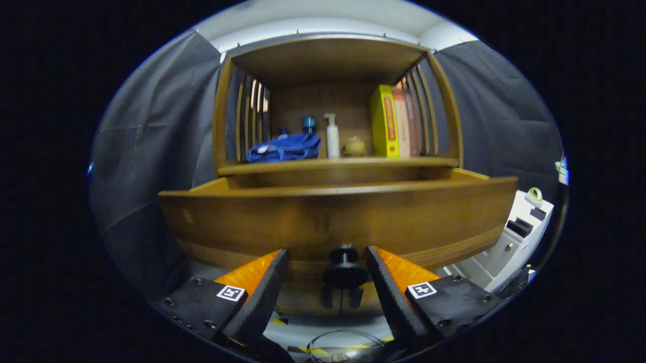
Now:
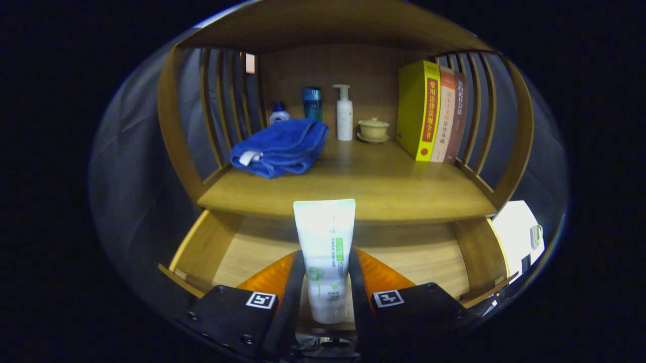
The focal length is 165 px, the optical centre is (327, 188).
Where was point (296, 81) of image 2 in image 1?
[295, 111]
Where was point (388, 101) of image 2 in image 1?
[364, 125]
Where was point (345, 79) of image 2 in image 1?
[332, 111]
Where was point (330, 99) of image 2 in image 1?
[322, 127]
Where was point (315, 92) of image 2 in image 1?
[310, 119]
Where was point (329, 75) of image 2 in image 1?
[320, 109]
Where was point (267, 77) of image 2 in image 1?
[277, 111]
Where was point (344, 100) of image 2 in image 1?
[332, 125]
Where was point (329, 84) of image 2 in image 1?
[321, 115]
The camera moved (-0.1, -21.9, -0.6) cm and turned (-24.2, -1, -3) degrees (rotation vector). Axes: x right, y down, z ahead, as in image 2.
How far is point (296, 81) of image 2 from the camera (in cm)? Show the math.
Same point in image 1: (295, 111)
Lens distortion: too large to triangulate
Estimated depth ≈ 46.1 cm
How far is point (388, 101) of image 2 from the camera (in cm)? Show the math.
Same point in image 1: (364, 125)
Lens distortion: too large to triangulate
Estimated depth ≈ 48.0 cm
